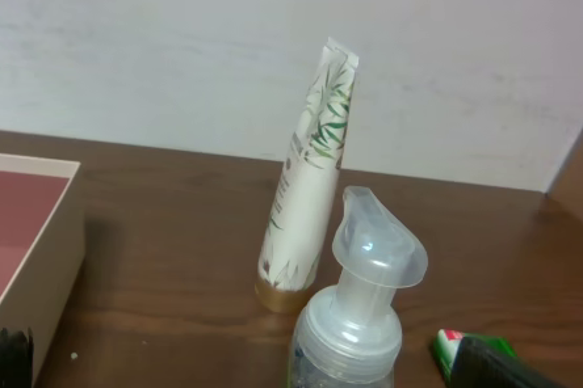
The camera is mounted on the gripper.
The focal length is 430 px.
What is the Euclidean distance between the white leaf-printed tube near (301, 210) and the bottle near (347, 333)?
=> 14.6 centimetres
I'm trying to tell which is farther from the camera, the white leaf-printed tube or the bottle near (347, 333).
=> the white leaf-printed tube
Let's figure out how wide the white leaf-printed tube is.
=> 4.0 centimetres
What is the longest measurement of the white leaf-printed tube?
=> 20.7 centimetres
